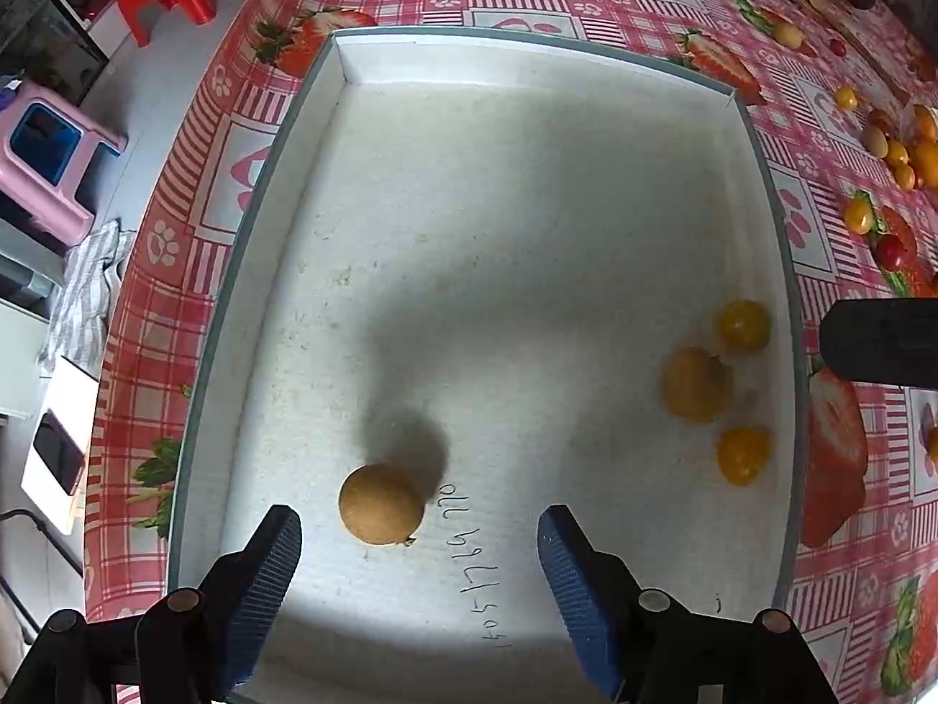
> Do you see a brown fruit anywhere?
Yes.
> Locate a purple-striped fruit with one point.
I can't spot any purple-striped fruit.
